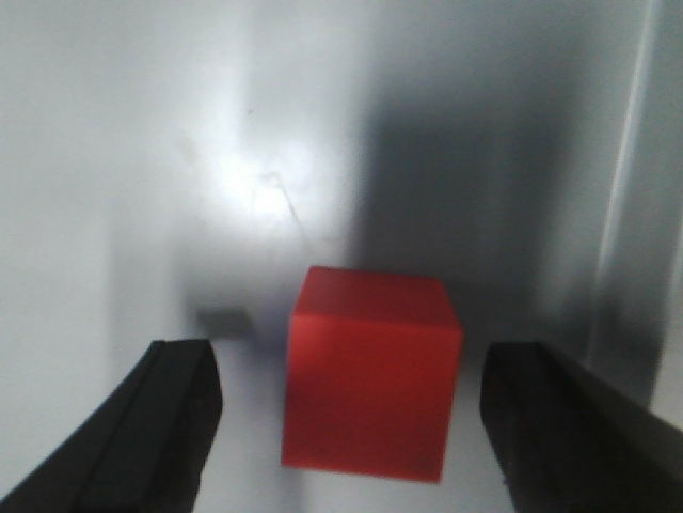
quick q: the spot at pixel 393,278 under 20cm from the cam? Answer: yes
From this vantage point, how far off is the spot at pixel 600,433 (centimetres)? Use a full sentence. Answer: The range from the camera to the spot at pixel 600,433 is 8.4cm.
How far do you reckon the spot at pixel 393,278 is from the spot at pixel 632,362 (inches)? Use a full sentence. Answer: The real-world distance between the spot at pixel 393,278 and the spot at pixel 632,362 is approximately 2.6in.
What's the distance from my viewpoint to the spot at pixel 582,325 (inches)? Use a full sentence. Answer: The z-distance from the camera to the spot at pixel 582,325 is 5.5in.
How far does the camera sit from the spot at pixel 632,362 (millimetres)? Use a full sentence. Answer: The depth of the spot at pixel 632,362 is 141mm.
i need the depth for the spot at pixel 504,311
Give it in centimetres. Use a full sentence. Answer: The distance between the lens and the spot at pixel 504,311 is 14.2cm.
